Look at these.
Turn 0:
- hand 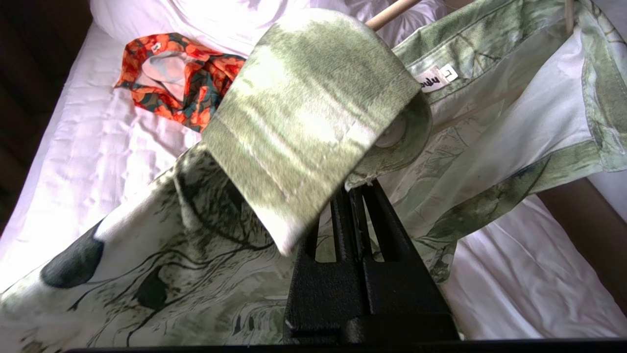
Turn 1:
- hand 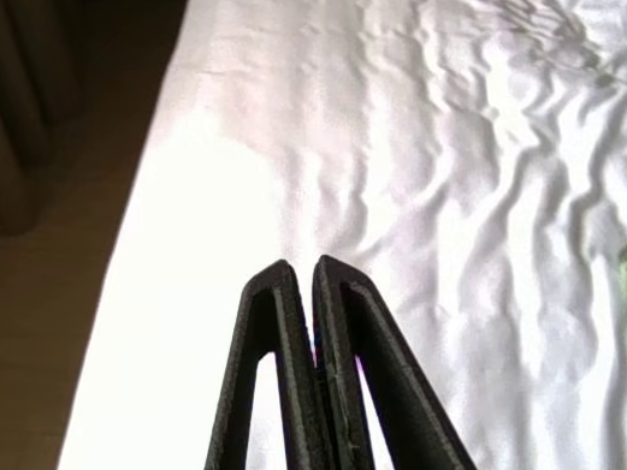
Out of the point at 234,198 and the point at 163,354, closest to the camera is the point at 163,354.
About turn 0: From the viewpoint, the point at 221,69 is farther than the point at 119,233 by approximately 27.3 inches.
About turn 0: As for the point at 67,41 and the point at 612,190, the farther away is the point at 67,41.
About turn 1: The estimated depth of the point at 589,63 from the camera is 34.5 inches.
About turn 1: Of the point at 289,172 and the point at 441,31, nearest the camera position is the point at 289,172.
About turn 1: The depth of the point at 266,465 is 20.8 inches.
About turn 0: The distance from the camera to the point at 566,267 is 24.3 inches.
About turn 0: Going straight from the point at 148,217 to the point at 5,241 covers 29.1 inches.
